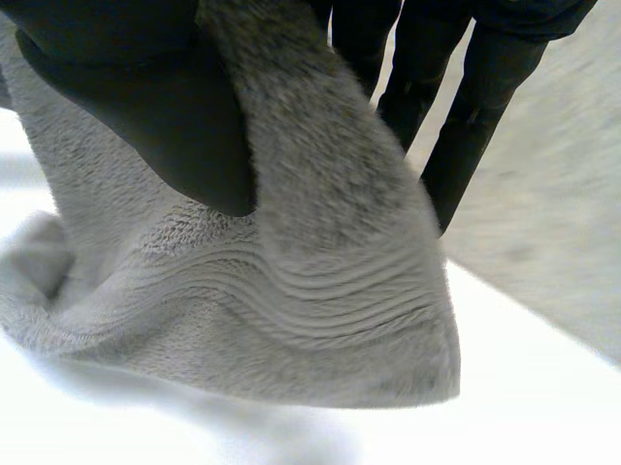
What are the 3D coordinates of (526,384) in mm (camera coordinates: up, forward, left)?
(-160, 390, -226)

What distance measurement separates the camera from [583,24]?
0.493 m

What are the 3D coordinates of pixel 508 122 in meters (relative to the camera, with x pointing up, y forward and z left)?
(0.158, 0.561, -0.298)

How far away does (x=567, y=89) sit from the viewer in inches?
20.18

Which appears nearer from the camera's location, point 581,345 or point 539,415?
point 539,415

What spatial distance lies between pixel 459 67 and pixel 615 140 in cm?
23.3

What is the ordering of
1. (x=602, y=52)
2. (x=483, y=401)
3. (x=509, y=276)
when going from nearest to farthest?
(x=483, y=401) → (x=602, y=52) → (x=509, y=276)

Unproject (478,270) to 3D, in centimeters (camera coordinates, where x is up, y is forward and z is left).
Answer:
(-6.7, 61.8, -27.8)

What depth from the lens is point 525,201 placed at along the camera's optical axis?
1.848 feet

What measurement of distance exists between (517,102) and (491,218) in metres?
0.175

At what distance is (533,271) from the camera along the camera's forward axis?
57.1 cm

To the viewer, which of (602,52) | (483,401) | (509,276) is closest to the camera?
(483,401)

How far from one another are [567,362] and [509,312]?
0.091m

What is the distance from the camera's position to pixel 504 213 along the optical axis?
1.916 feet

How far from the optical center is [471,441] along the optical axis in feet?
0.969

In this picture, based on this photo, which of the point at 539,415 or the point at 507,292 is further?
the point at 507,292

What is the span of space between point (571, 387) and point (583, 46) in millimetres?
428

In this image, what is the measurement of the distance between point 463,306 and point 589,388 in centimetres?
15.7

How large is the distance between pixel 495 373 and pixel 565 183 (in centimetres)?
30.7

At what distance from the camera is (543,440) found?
0.326 metres

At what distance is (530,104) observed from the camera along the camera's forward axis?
1.774 feet

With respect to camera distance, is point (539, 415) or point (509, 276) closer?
point (539, 415)

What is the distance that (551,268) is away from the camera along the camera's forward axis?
557 millimetres
